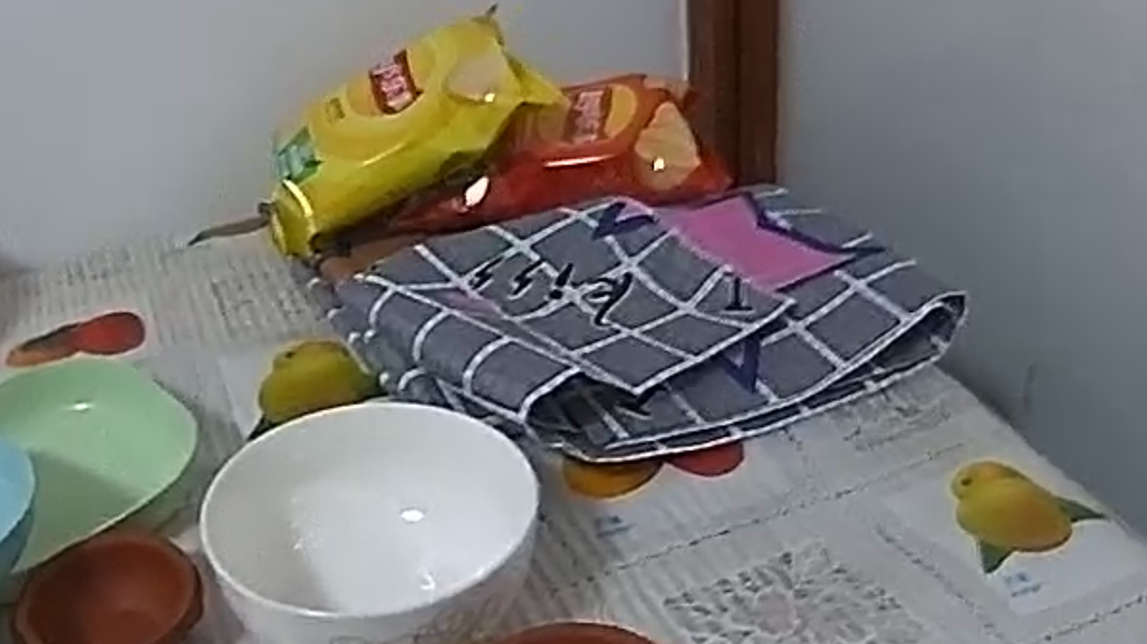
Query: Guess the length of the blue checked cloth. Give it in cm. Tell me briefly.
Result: About 27.7cm.
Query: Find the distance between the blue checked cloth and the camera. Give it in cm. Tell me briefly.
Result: It's roughly 55.6cm from the lens.
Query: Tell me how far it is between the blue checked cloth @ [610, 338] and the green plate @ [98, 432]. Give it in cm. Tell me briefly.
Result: Close to 25.4cm.
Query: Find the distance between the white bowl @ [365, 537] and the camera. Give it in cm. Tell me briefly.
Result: It's roughly 47.1cm from the lens.
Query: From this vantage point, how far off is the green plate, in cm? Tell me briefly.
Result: Roughly 56.3cm from the viewpoint.
